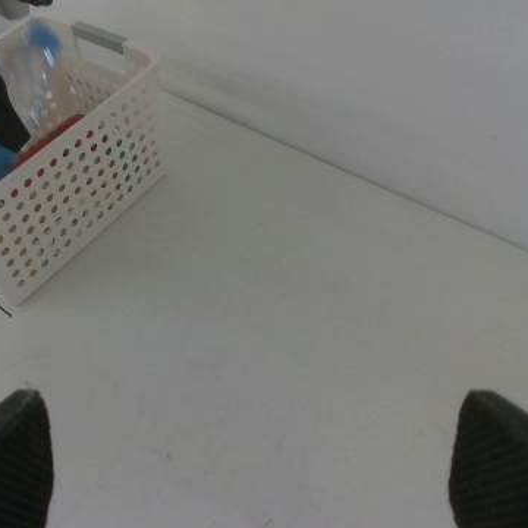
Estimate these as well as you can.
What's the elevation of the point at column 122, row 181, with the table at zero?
4.1 cm.

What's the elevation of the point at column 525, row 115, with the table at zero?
13.0 cm.

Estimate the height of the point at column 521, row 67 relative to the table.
17.2 cm.

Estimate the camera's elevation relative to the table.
50.4 cm.

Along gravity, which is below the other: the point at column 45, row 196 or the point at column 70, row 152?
The point at column 45, row 196.

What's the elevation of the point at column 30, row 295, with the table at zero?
0.0 cm.

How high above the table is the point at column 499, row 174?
6.2 cm.

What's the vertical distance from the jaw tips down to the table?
39.2 cm.

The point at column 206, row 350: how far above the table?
0.0 cm.

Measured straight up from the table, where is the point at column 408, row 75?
13.2 cm.

